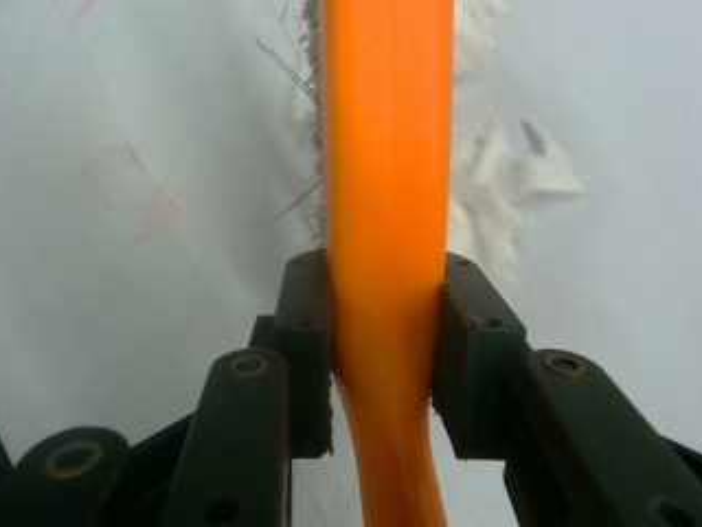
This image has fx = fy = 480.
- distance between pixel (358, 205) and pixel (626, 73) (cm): 22.0
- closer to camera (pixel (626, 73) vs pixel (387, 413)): pixel (387, 413)
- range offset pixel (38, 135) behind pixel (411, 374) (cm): 12.7
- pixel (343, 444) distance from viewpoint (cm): 21.2
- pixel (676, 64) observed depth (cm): 24.0
